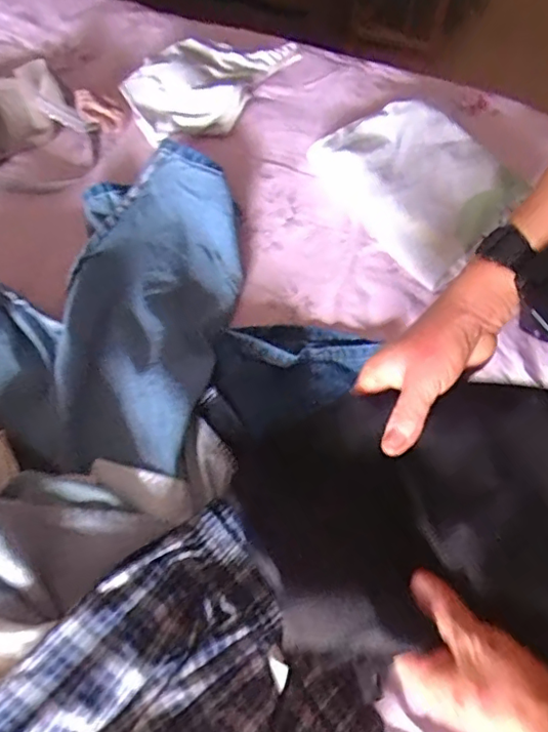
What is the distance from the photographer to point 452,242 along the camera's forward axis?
70.6cm

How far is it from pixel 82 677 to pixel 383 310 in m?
0.487

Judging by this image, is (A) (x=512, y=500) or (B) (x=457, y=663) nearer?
(B) (x=457, y=663)

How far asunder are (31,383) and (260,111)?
49.3 cm

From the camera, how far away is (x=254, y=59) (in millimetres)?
828

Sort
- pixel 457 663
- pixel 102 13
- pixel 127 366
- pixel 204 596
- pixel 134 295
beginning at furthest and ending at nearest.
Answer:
pixel 102 13, pixel 134 295, pixel 127 366, pixel 204 596, pixel 457 663

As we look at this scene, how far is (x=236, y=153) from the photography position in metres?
0.817

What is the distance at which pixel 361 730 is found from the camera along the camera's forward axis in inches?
19.30

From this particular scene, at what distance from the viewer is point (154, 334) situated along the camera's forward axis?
0.645m

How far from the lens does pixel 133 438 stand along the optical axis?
0.583 meters

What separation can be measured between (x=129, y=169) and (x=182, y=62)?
16.5 cm

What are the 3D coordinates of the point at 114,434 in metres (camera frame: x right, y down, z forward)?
(-0.160, 0.068, 0.587)

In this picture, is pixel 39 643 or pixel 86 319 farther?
pixel 86 319

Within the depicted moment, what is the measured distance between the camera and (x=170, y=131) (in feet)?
2.583

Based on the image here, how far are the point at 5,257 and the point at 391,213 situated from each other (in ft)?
1.685

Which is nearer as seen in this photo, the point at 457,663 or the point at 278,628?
the point at 457,663

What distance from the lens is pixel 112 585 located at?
1.550 ft

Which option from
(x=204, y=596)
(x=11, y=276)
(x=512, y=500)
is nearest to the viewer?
(x=512, y=500)

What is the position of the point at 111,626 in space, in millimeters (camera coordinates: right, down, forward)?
(-131, 209, 468)

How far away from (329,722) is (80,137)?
76.5 cm

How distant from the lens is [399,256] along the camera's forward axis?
71.8 centimetres

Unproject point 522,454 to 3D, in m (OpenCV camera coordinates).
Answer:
(0.159, 0.056, 0.370)

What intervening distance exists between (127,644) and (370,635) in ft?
0.706
